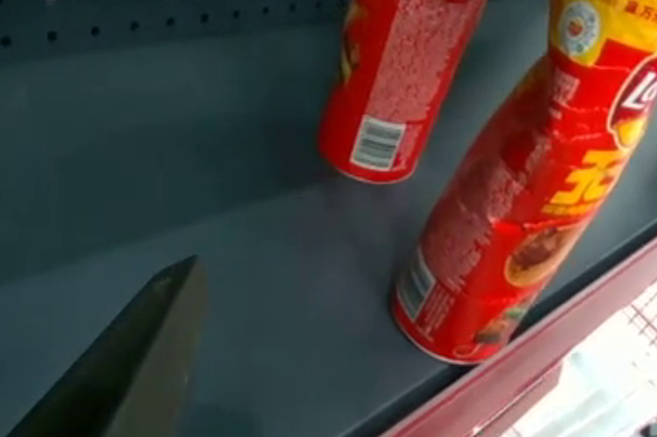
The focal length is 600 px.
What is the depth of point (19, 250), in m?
0.26
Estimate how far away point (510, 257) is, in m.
0.25
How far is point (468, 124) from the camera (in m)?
0.43
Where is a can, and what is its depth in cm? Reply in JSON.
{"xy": [415, 6], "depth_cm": 29.2}
